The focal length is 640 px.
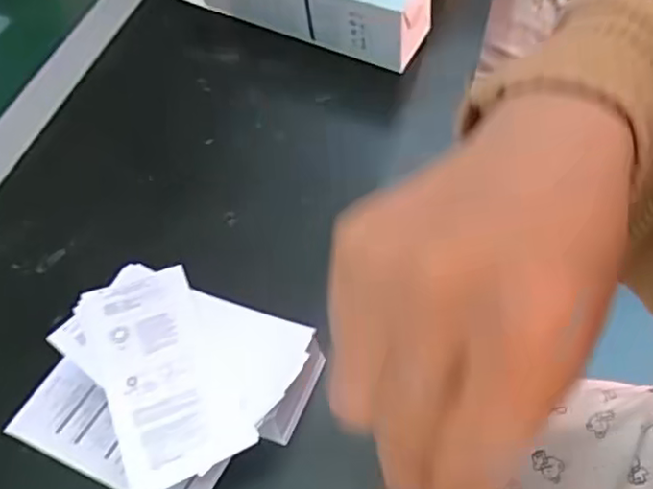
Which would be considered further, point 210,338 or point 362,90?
point 362,90

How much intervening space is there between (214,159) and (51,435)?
0.219 meters

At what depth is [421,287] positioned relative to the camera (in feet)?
0.493

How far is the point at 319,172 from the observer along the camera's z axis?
0.484m

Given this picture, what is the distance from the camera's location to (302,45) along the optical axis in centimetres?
55.7

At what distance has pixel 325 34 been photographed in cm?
53.8

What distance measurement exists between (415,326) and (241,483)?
0.219m

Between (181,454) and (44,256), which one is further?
(44,256)

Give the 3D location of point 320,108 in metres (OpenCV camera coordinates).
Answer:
(-0.004, -0.105, 0.514)

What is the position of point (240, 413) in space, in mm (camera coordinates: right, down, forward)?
(-42, 85, 312)

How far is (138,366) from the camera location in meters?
0.329

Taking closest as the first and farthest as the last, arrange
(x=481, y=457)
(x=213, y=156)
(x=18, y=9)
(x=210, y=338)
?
(x=481, y=457)
(x=210, y=338)
(x=213, y=156)
(x=18, y=9)

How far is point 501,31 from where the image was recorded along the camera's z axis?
943 millimetres

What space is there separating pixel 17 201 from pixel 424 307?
369mm

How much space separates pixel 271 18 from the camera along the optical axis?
0.557m

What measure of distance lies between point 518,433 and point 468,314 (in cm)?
3.0

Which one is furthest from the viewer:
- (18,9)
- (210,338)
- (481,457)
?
(18,9)

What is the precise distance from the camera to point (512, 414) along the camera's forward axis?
0.142m

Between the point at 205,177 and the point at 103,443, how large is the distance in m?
0.200

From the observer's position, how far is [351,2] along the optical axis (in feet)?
1.638

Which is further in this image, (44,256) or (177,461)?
(44,256)

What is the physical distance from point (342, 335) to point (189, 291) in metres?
0.202

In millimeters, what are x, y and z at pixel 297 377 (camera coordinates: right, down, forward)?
(-15, 69, 325)
